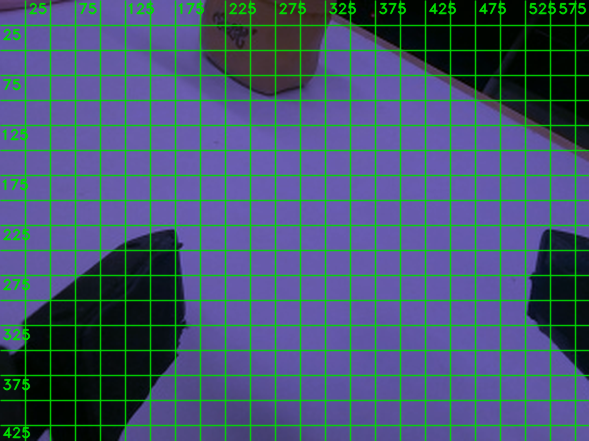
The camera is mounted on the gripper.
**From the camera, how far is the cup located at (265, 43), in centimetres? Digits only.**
25.0

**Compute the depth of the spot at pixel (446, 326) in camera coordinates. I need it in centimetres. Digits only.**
17.0

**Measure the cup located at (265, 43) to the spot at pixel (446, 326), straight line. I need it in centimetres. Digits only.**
19.4

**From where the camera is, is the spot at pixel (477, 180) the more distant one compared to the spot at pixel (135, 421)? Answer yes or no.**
yes

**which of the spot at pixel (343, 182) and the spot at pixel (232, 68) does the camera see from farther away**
spot at pixel (232, 68)

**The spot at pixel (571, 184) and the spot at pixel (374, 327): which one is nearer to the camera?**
spot at pixel (374, 327)

